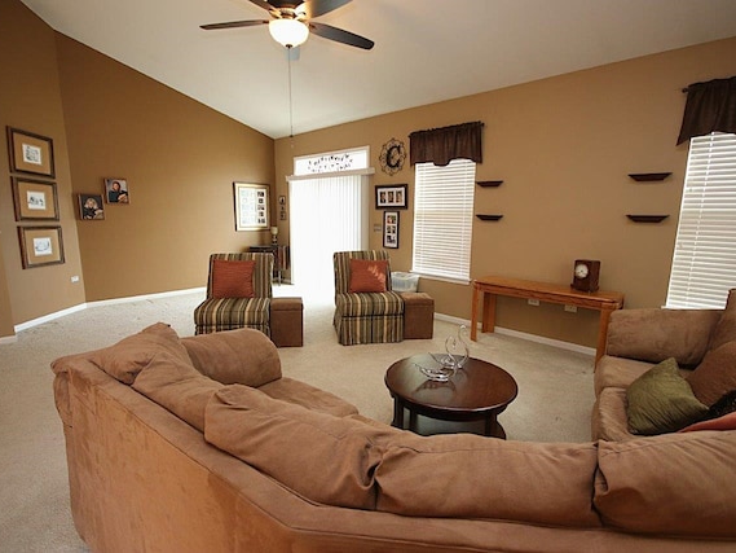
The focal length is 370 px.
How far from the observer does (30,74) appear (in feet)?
14.5

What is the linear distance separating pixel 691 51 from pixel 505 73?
150 cm

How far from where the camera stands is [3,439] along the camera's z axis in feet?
7.63

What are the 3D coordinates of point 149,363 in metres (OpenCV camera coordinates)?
(-0.73, 0.29, 1.26)

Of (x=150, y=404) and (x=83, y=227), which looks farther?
(x=83, y=227)

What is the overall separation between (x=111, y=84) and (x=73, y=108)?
0.63 metres

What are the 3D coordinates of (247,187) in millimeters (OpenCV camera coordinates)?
(-2276, -1694, 7136)

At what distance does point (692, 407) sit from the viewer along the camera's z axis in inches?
57.5

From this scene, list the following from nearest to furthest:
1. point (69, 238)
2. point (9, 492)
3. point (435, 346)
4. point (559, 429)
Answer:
1. point (9, 492)
2. point (559, 429)
3. point (435, 346)
4. point (69, 238)

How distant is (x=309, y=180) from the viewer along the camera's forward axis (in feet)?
21.8

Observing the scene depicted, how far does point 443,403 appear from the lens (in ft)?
6.45

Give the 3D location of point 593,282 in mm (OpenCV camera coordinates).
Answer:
(2102, 61, 3452)

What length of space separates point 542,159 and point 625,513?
392 cm

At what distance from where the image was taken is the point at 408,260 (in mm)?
5366

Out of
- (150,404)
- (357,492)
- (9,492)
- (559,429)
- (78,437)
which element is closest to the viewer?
(357,492)

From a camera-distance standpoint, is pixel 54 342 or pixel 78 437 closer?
pixel 78 437

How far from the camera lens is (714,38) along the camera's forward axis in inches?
114

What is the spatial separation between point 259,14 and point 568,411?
14.9ft

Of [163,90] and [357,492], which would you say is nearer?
[357,492]

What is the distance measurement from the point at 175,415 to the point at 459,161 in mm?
4345

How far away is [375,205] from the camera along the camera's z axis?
5.63m

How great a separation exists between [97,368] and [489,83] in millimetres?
4321

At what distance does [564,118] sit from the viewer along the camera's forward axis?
3716 millimetres
